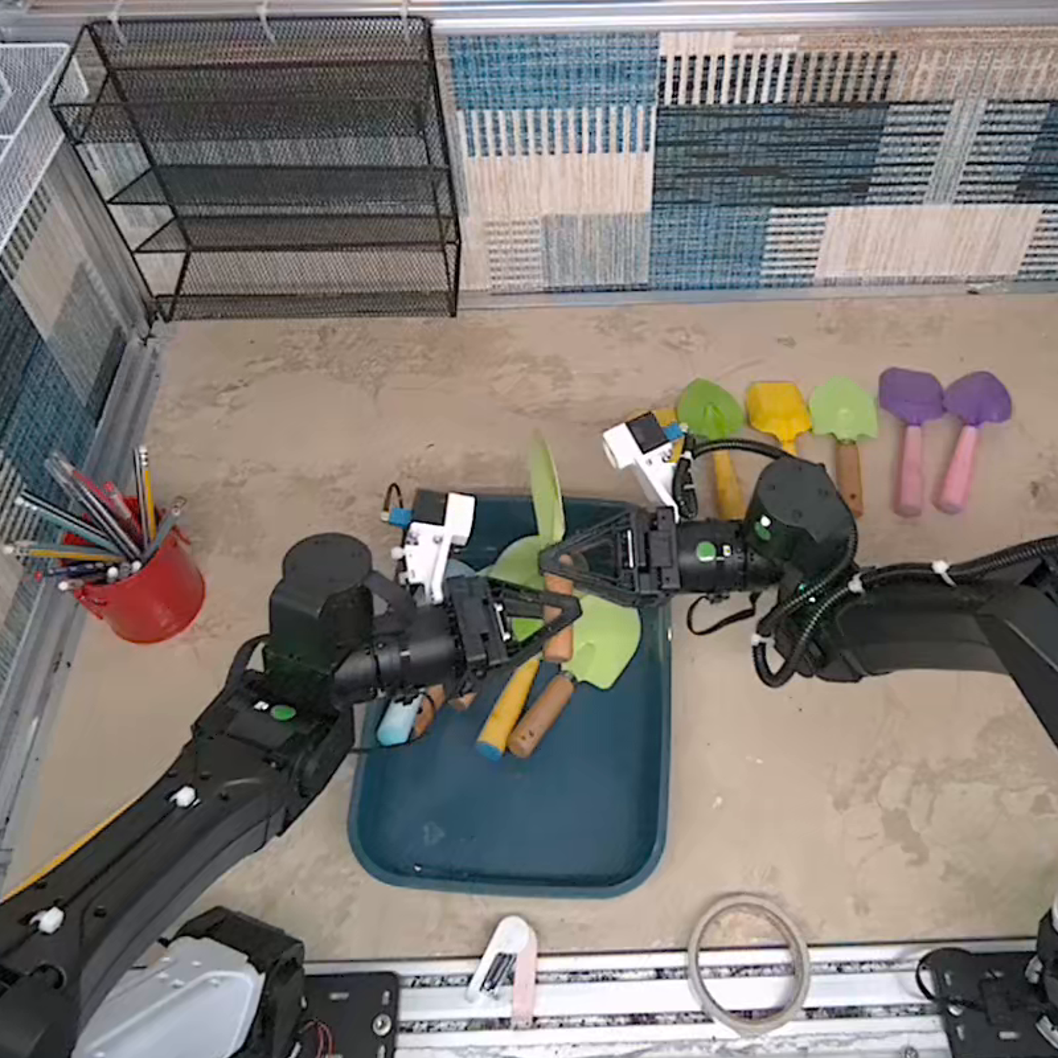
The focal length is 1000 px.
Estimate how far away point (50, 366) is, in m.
1.081
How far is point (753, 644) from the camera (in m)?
0.743
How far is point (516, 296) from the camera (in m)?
1.259
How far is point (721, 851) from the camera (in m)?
0.840
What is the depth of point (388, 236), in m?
1.183
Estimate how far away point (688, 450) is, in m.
0.805
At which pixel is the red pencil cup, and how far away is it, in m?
(173, 577), 0.981 m
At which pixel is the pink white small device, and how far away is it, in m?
(505, 980), 0.757 m
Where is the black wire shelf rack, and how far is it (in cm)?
(241, 164), 111.0 cm
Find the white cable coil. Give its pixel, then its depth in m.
(743, 1030), 0.743 m
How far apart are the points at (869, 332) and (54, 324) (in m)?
0.925
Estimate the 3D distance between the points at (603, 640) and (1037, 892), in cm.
40.8
